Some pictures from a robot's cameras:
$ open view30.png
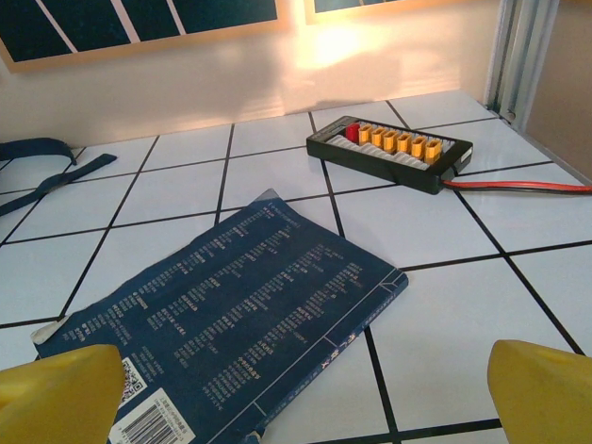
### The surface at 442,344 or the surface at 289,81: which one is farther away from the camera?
surface at 289,81

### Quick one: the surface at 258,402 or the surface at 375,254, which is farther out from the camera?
surface at 375,254

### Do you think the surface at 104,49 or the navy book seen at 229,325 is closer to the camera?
navy book seen at 229,325

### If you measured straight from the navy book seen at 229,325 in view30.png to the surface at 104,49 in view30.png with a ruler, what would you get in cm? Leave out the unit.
38

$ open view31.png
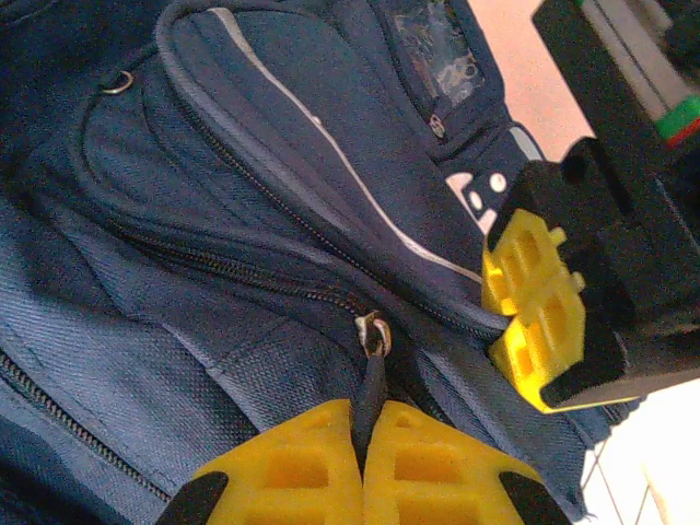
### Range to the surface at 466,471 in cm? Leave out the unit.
6

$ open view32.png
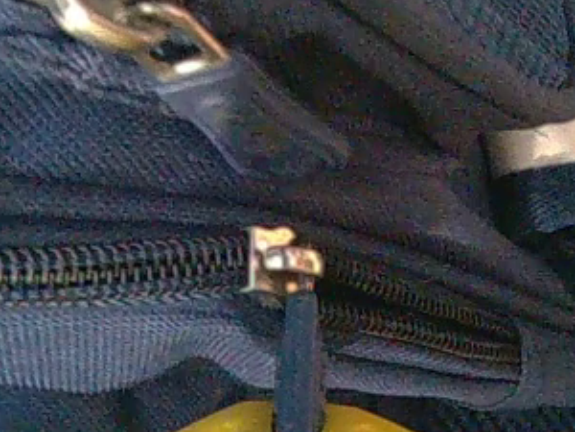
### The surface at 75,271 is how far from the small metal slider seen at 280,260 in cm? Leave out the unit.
2

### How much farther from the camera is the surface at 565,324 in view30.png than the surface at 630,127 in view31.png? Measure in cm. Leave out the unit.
12

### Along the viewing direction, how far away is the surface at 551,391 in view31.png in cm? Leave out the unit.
10

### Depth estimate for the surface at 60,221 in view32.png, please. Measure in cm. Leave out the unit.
8

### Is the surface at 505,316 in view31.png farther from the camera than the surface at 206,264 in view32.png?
Yes.

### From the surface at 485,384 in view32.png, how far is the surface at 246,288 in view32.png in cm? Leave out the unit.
6

